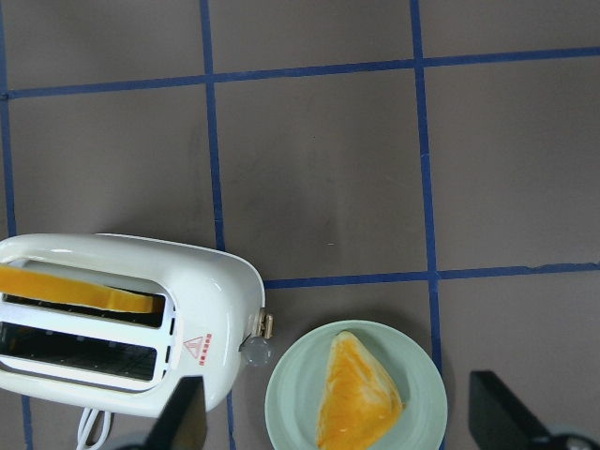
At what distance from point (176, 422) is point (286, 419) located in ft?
1.343

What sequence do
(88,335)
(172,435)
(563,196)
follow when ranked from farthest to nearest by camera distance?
1. (563,196)
2. (88,335)
3. (172,435)

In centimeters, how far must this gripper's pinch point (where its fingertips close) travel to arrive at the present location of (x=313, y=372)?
35.1

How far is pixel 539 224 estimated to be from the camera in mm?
484

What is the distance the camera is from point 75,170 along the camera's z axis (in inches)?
19.77

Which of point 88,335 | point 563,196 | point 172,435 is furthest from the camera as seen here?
point 563,196

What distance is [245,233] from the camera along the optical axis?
0.497m

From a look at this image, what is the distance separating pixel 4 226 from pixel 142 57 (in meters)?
0.255

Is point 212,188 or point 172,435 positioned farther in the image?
point 212,188

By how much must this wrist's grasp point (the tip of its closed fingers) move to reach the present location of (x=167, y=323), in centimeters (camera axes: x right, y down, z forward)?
(-11.7, 1.8, 17.9)

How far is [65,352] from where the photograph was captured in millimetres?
368

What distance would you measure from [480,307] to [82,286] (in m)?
0.404

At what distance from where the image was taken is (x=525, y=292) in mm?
486

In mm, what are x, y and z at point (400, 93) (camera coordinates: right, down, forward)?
(111, -149, 487)

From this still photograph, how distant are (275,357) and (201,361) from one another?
179mm

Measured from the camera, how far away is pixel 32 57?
0.501 metres

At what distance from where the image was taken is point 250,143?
1.621 feet

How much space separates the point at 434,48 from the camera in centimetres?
48.4

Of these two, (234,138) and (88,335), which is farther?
(234,138)

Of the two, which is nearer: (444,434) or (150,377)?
(150,377)

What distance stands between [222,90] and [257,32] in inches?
3.00

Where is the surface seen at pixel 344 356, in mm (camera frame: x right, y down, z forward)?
(45, 137, 458)

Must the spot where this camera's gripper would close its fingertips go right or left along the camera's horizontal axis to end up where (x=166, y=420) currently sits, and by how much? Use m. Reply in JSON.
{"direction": "left", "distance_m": 0.048}

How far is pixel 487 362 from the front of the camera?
489 millimetres

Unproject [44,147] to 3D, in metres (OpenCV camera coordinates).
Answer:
(-0.298, -0.092, 0.503)

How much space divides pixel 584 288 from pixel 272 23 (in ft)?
1.503

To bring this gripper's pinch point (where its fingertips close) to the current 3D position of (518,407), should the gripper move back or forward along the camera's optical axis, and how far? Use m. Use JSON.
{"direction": "back", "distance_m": 0.041}
